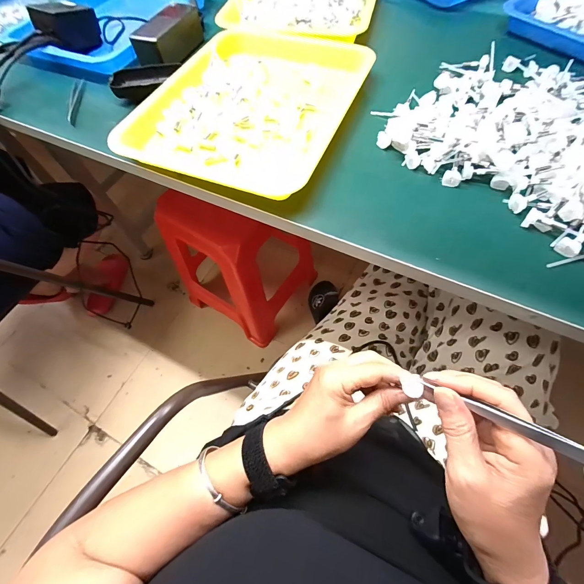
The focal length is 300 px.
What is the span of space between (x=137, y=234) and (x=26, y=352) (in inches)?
23.63

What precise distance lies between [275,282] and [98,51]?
0.62 m

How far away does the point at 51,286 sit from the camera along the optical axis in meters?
1.03

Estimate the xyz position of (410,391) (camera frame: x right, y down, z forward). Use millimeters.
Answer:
(103, 86, 260)

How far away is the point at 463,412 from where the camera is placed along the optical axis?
0.706ft

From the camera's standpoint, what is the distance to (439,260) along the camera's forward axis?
0.983ft

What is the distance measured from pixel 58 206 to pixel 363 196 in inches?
30.47

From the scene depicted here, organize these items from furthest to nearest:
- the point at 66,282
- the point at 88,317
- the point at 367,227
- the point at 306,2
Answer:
the point at 88,317, the point at 66,282, the point at 306,2, the point at 367,227

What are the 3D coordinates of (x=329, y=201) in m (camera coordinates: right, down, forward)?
(0.043, -0.105, 0.349)

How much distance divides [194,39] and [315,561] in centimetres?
73.3

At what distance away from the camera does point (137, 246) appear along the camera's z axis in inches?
48.26

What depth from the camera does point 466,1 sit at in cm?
54.9

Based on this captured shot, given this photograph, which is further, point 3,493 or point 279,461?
point 3,493

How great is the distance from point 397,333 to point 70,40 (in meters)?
0.76

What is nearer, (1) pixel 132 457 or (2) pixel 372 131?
(1) pixel 132 457

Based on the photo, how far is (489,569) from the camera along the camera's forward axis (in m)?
0.20

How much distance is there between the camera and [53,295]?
1.06 meters

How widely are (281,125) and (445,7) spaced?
17.81 inches

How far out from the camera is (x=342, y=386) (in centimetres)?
25.6

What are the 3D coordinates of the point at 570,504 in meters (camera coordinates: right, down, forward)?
(0.496, 0.379, 0.533)

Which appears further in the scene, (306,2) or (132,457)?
(306,2)

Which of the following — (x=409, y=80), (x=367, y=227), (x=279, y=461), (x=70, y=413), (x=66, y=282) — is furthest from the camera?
(x=70, y=413)

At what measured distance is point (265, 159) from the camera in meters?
0.37
